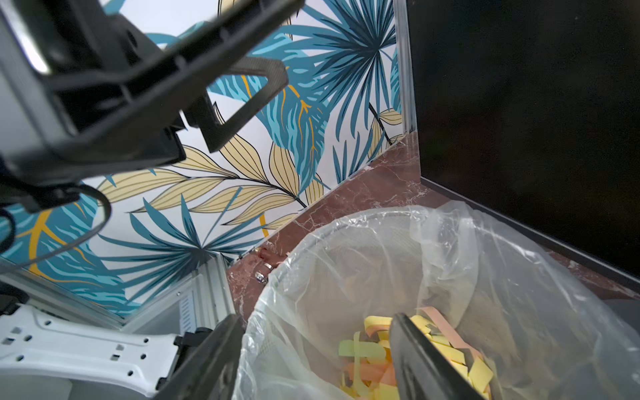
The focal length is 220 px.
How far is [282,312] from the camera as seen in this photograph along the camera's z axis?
0.20 meters

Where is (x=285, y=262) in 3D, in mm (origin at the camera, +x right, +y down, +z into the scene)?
(-28, 60, 216)

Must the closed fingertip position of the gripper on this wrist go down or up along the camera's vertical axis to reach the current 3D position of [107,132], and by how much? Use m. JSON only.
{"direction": "up", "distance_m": 0.066}

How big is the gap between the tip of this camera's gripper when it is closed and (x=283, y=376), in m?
0.12

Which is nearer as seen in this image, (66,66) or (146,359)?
(66,66)

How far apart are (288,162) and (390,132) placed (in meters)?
0.39

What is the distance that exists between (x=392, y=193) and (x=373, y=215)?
400 millimetres

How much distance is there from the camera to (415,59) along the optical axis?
23.9 cm

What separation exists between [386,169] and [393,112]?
206mm

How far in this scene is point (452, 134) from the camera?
25.8 cm

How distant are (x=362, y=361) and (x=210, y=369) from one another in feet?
1.03

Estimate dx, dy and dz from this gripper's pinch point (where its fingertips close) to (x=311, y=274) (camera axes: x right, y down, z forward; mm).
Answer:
(-3, 23, 133)

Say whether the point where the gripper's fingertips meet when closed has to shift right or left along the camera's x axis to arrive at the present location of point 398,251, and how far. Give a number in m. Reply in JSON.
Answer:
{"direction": "right", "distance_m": 0.088}

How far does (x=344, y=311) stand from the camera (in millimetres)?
287

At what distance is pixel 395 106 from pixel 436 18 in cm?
57.9

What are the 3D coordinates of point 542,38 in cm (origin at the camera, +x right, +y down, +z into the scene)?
(15.6, -10.0, 15.3)

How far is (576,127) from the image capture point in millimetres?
166

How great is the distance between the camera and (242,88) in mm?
491

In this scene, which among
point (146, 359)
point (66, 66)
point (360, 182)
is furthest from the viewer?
point (360, 182)

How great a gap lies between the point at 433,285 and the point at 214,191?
1.667 ft

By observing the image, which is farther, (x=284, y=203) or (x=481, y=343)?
(x=284, y=203)

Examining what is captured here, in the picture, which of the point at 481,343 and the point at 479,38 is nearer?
the point at 479,38

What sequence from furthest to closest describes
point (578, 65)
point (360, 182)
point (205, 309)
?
point (360, 182), point (205, 309), point (578, 65)

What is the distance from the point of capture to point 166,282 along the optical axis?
2.013ft

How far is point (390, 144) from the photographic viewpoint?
0.81 m

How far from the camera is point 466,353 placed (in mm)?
278

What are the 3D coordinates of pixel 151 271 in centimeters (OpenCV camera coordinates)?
(-42.0, 18.1, 57.8)
